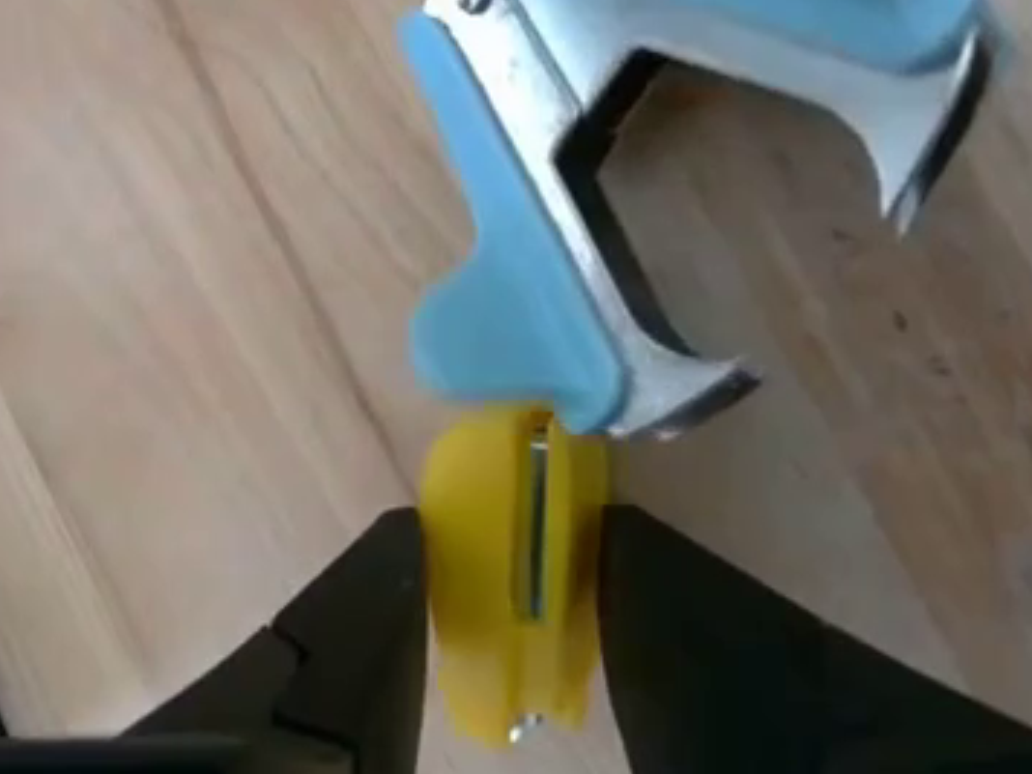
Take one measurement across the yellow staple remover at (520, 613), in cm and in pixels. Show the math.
Physical size ≈ 3.1 cm
Edges: (508, 408), (528, 726)
Size in pixels = √((528 − 508)² + (726 − 408)²) = 319 px
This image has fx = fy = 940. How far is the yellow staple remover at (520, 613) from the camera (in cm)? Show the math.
Distance = focal length × physical size ÷ size in pixels = 940 × 3.1 ÷ 319 = 9.1 cm
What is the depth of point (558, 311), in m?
0.08
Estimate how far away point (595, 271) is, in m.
0.08
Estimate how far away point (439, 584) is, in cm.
9.0
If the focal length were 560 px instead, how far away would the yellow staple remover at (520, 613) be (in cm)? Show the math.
Distance = focal length × physical size ÷ size in pixels = 560 × 3.1 ÷ 319 = 5.4 cm
